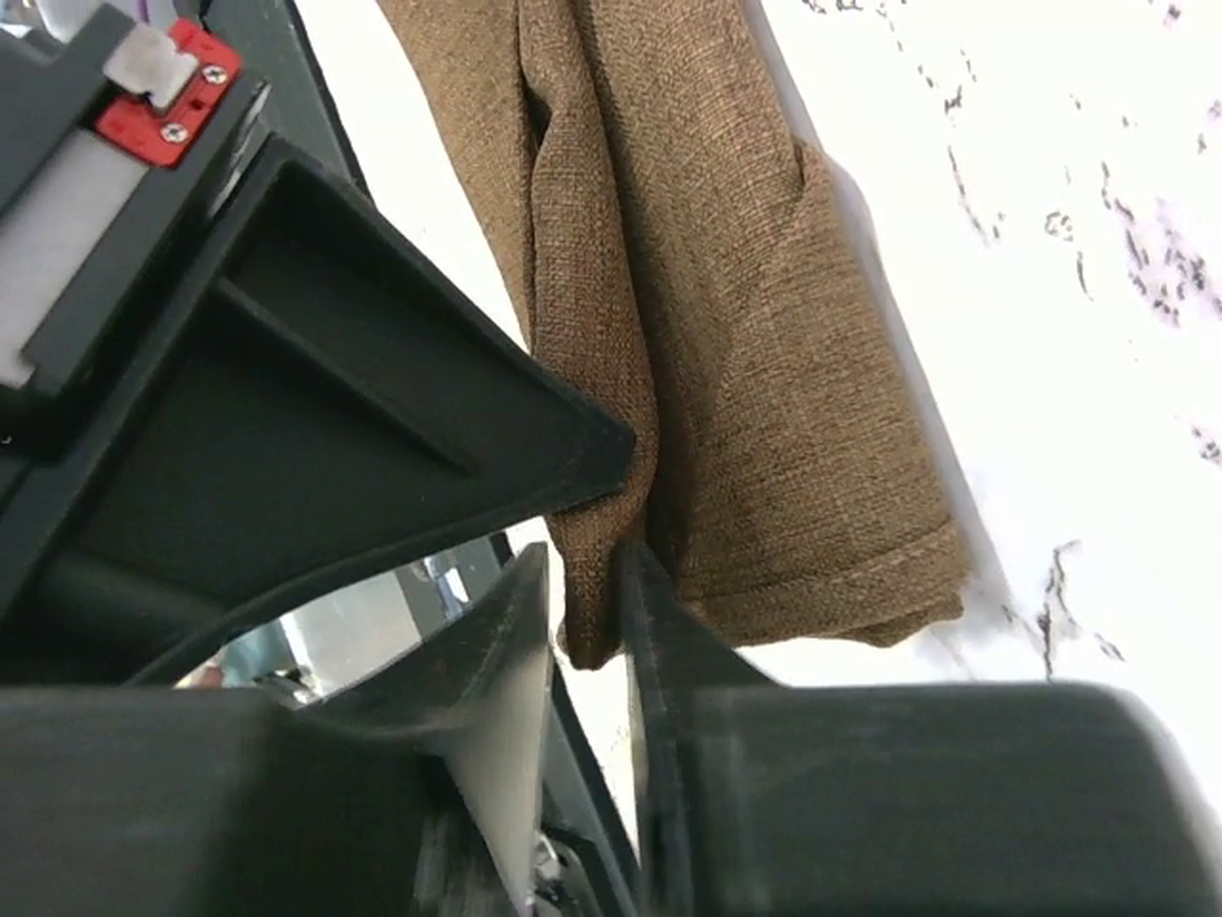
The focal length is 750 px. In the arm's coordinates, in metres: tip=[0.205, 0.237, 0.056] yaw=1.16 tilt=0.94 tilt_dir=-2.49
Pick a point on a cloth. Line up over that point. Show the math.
Cloth: pixel (655, 214)
Spot straight below the gripper: (585, 561)
Gap right in the image: about -0.009 m, ignoring height (the point only appears right of the landing spot because of the viewpoint)
Gap up in the image: about 0.063 m
Image right, in the arm's axes = (cos(yaw), sin(yaw)) = (cos(1.16), sin(1.16)) = (0.399, 0.917)
Image up, in the arm's axes = (-sin(yaw), cos(yaw)) = (-0.917, 0.399)
Move = gap right * image right + gap up * image up = -0.009 * (0.399, 0.917) + 0.063 * (-0.917, 0.399) = (-0.061, 0.017) m
Target = tip + move = (0.205, 0.237) + (-0.061, 0.017) = (0.144, 0.254) m
Length of the move = sqrt((-0.061)^2 + 0.017^2) = 0.063 m
Lined up before the move (within 0.02 m)? 0.063 >= 0.02, so no
